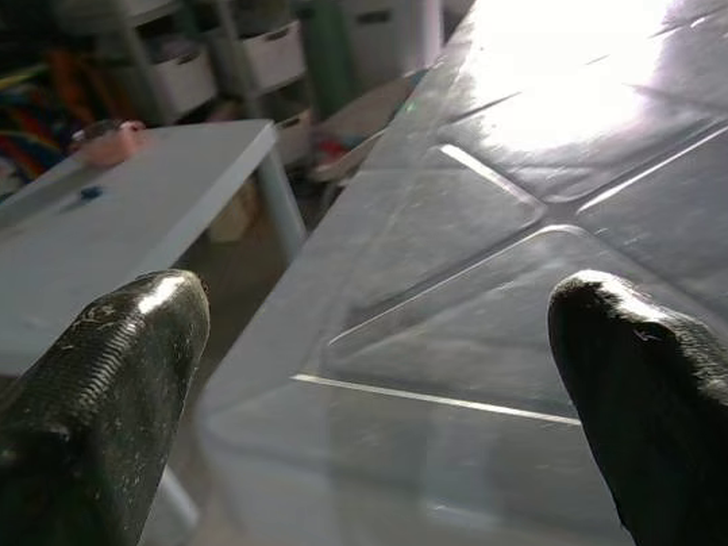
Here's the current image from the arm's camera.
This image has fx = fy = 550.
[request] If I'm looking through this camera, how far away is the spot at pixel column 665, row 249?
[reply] ~0.193m
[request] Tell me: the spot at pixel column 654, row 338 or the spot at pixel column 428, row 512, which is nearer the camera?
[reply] The spot at pixel column 654, row 338
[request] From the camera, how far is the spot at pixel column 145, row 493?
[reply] ~0.077m
